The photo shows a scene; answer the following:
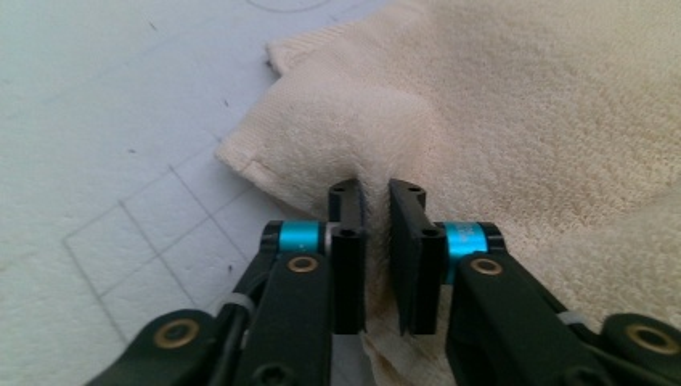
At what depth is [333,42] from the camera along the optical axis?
0.479ft

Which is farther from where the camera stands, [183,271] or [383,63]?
[383,63]

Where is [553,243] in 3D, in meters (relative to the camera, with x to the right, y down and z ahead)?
(0.061, 0.014, 0.099)

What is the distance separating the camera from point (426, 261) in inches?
2.95

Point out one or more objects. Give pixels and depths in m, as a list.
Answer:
- mat (121,234): 0.114 m

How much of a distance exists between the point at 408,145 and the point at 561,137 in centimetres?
5.1

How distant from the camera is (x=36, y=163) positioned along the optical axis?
0.402ft

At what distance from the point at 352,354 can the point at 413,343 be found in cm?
1.6

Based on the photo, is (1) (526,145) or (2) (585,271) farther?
(1) (526,145)

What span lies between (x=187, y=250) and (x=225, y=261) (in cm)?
1.3

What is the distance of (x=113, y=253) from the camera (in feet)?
0.36

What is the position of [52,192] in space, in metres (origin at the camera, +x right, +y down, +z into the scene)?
(-0.099, 0.000, 0.118)

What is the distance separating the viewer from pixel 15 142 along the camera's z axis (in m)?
0.12

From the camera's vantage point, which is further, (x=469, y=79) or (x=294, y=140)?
(x=469, y=79)

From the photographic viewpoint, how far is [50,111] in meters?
0.13

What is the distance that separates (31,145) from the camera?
12.5 cm

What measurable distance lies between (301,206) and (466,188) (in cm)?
5.2

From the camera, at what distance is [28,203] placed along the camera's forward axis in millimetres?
116
